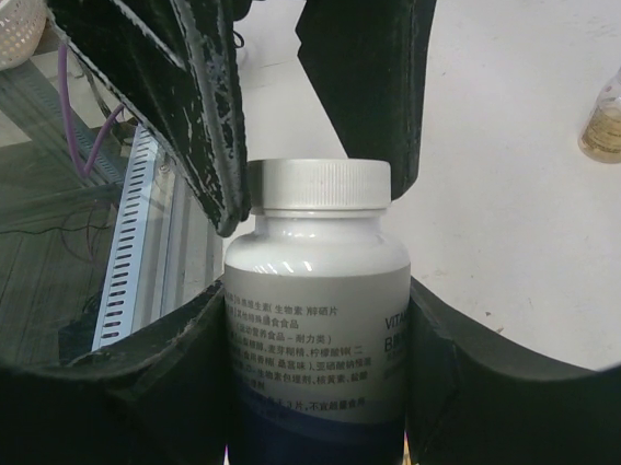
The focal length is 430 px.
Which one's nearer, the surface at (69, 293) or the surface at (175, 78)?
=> surface at (175, 78)
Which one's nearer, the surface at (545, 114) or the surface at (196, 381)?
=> surface at (196, 381)
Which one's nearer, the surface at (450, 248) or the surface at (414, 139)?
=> surface at (414, 139)
